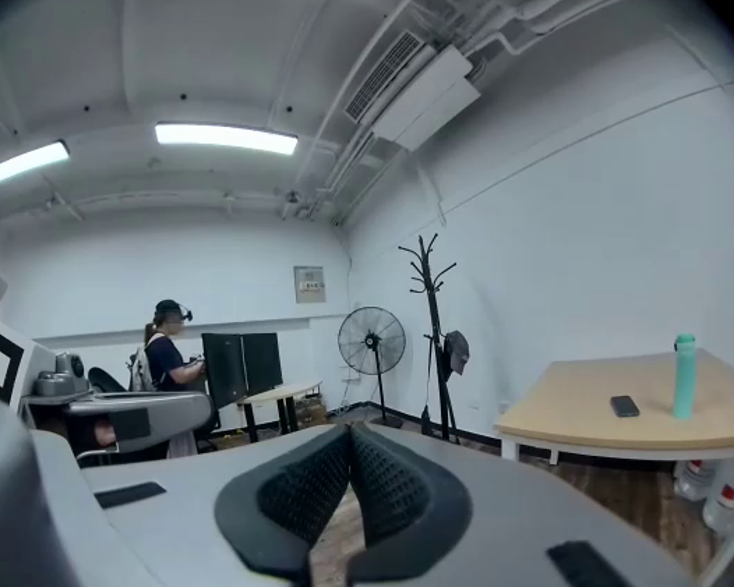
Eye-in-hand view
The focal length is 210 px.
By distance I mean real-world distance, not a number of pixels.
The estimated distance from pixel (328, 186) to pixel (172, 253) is two hundred eighty-one centimetres.
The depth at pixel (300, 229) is three hundred ninety-two centimetres.
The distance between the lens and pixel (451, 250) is two hundred thirty-three centimetres.
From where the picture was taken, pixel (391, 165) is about three hundred nine centimetres away.
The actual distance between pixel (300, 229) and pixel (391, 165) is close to one hundred ninety-eight centimetres.
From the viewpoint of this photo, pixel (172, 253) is two hundred sixty-three centimetres away.
